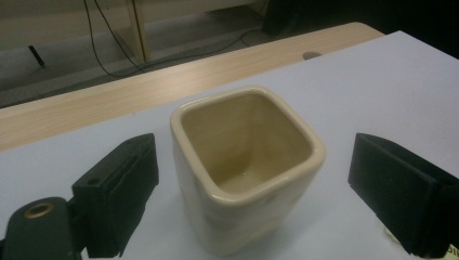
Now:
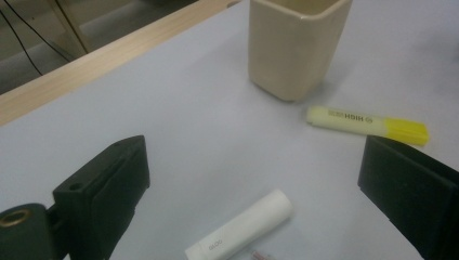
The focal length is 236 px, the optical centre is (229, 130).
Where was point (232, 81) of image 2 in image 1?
hidden
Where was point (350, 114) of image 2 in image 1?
hidden
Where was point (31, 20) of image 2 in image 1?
[106, 9]
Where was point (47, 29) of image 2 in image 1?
[115, 20]
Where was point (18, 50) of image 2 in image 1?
[86, 32]
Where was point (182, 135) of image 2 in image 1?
hidden
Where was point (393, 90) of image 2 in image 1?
out of view
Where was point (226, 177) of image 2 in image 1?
out of view
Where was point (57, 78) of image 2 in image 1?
[121, 89]
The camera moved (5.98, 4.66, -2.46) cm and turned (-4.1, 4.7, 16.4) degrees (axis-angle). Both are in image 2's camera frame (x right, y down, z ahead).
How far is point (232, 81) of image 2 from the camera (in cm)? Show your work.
Match in image 1: hidden, so can't triangulate
Depth by eye ~ 31.1 cm
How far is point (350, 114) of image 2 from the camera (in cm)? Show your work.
Match in image 1: hidden, so can't triangulate
Depth by eye ~ 25.5 cm
